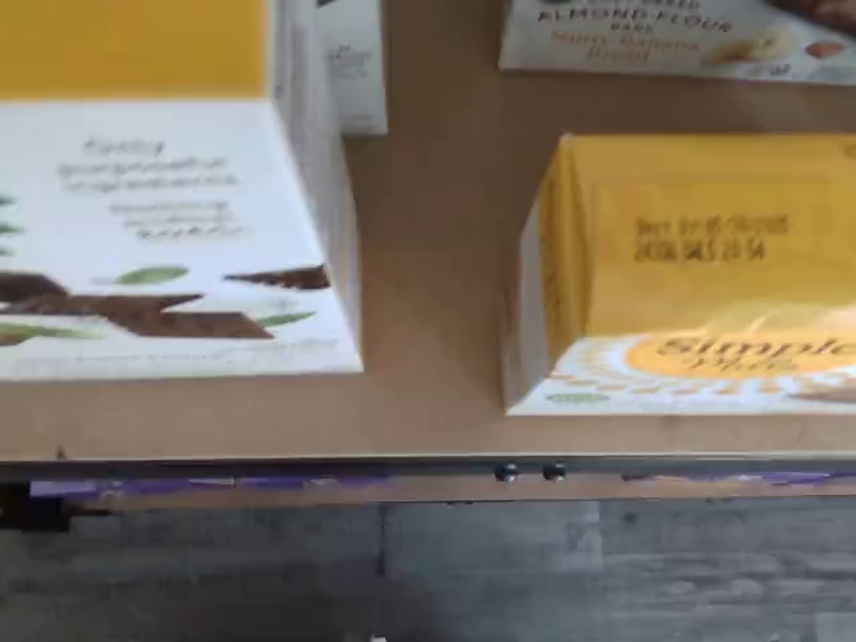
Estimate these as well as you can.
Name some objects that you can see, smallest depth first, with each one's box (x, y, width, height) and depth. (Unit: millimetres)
1. yellow and white box: [0, 0, 362, 381], 131 mm
2. yellow and white box: [504, 135, 352, 280], 161 mm
3. yellow and white box: [320, 0, 68, 136], 247 mm
4. yellow and white box: [500, 0, 356, 84], 297 mm

